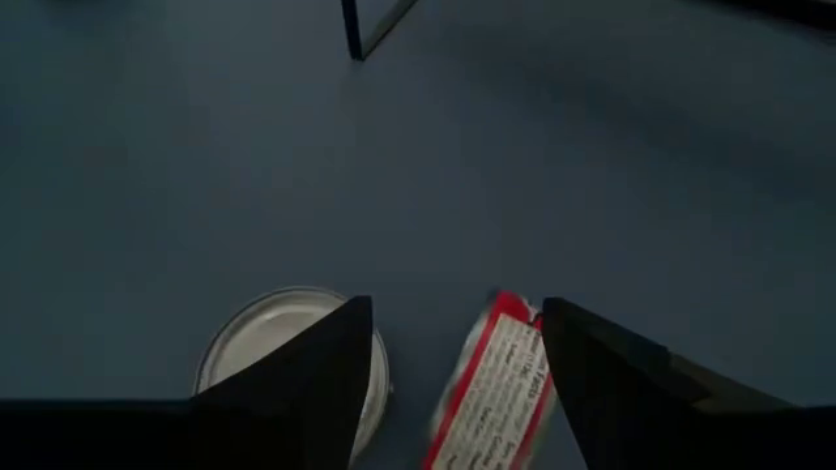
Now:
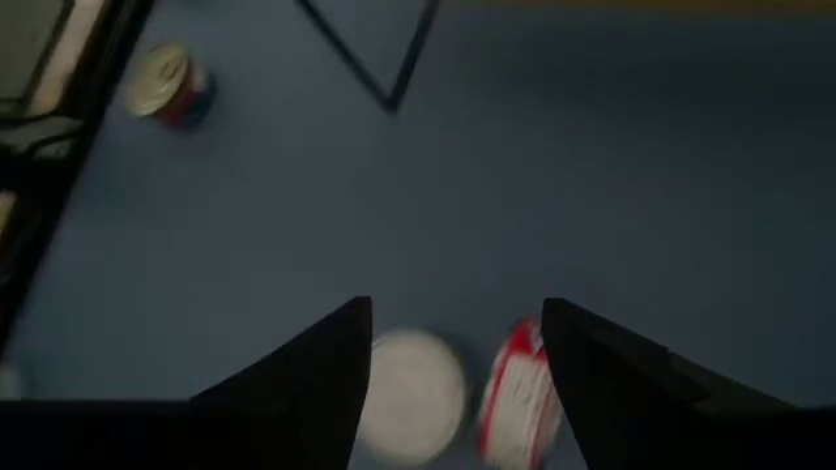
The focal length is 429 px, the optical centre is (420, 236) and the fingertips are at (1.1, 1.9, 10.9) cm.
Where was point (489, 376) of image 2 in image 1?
[460, 353]
